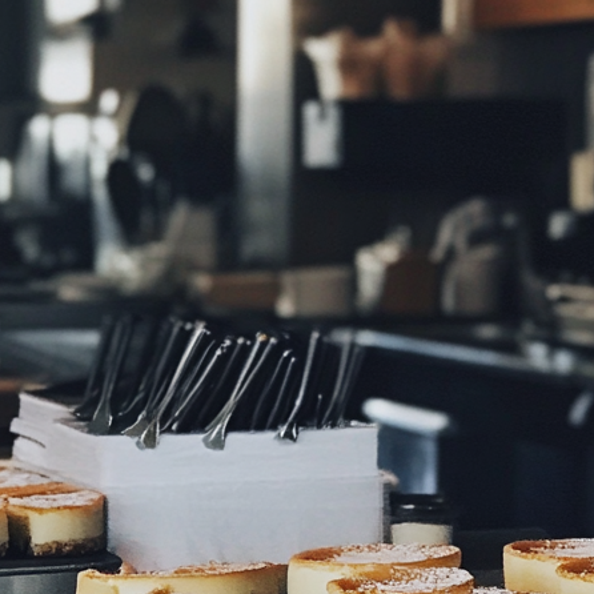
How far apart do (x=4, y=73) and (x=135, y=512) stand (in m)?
8.75

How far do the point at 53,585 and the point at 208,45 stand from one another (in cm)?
606

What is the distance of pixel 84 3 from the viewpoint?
914 cm

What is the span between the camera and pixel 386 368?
5.56m

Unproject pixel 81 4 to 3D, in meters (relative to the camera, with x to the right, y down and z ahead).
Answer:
(-0.93, -1.27, 9.20)

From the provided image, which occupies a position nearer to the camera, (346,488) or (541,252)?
(346,488)

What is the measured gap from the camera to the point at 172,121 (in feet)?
25.9

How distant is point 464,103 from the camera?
606 cm

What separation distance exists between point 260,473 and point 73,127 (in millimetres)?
7543

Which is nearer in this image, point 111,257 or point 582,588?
point 582,588

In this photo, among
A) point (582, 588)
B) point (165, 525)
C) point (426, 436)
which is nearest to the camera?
point (582, 588)

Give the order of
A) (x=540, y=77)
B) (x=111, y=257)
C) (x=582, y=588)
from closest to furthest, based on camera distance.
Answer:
(x=582, y=588)
(x=540, y=77)
(x=111, y=257)

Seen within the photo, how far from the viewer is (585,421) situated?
4.52 m

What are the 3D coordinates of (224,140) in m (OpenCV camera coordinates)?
(-0.26, -0.56, 7.60)

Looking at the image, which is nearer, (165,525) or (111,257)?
(165,525)

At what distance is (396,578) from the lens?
1548 mm

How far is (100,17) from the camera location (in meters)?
8.92

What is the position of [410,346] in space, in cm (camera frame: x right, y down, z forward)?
(29, 13, 538)

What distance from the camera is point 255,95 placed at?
680 cm

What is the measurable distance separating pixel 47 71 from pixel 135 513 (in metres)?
8.15

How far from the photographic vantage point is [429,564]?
1651 millimetres

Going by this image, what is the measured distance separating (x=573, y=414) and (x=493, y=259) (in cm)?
132

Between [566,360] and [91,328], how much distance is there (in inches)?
44.6
